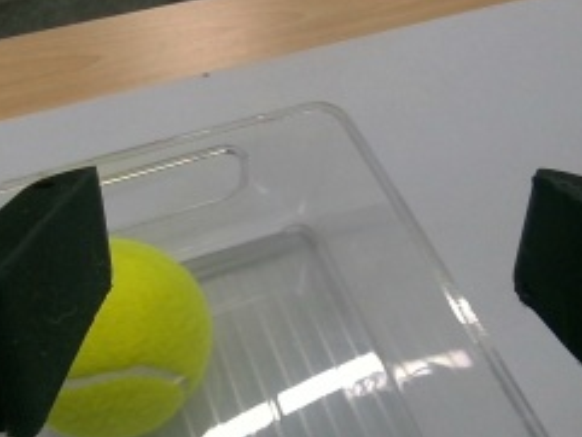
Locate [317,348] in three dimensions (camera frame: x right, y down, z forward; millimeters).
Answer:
(11, 54, 216)

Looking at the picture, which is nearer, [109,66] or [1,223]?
[1,223]

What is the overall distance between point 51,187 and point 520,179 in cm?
24.8

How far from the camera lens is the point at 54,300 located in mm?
80

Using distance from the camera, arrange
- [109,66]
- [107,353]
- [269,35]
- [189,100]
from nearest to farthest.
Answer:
[107,353] → [189,100] → [109,66] → [269,35]

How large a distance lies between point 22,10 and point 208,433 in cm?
152.8

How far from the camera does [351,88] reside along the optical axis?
12.21 inches

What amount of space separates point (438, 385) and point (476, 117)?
0.529 ft

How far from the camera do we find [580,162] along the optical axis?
11.25 inches

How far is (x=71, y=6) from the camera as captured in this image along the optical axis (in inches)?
56.16

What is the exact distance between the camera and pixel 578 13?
0.366 m

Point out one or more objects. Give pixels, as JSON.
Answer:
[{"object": "clear tray", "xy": [397, 271]}]

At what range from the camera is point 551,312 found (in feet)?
0.303

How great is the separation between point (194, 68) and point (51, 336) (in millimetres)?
290

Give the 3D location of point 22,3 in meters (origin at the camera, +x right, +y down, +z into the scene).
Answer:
(-0.724, -0.579, 1.420)

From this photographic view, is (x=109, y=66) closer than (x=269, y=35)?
Yes

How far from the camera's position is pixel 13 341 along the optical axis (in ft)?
0.227

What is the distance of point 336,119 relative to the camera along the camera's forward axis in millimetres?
188
